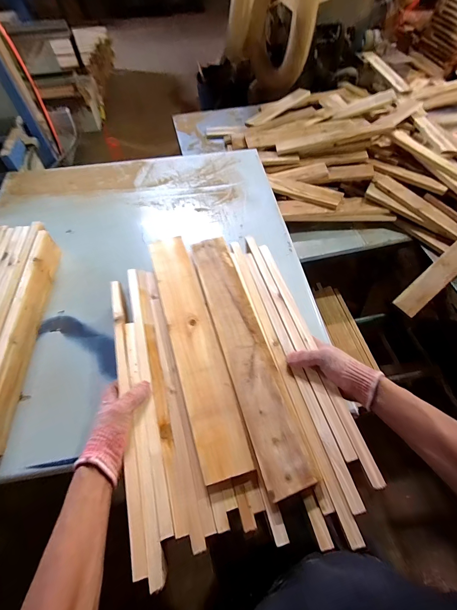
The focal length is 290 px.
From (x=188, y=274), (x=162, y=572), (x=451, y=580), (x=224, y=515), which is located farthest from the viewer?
(x=451, y=580)

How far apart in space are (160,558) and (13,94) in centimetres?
133.8

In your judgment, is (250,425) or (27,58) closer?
(250,425)

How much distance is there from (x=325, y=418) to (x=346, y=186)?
1.072 metres

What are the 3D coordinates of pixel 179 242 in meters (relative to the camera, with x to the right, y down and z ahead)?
(-0.111, -0.139, 0.641)

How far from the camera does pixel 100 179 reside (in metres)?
0.934

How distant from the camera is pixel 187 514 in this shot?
1.292 feet

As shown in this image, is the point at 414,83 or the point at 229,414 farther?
the point at 414,83

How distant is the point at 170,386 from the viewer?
490 millimetres

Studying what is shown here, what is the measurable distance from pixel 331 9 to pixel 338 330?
1.729 meters

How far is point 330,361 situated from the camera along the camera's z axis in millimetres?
454

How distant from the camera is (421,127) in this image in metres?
1.314

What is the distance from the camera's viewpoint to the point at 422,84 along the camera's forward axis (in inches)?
69.60

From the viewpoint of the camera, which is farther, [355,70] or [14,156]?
[355,70]

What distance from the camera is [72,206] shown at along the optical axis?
34.18 inches

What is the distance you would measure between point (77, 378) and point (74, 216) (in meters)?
0.508

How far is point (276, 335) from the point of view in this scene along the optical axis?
53.3cm

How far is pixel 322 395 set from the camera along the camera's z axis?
1.525 ft

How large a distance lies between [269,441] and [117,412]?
0.230 meters

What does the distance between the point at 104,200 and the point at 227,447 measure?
0.803 metres

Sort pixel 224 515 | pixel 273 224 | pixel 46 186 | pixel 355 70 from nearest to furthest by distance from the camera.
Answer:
pixel 224 515, pixel 273 224, pixel 46 186, pixel 355 70

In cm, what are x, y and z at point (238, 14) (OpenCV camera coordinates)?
(5.6, -166.6, 164.0)

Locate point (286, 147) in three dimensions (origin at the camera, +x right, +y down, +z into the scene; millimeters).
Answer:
(257, -697, 1264)
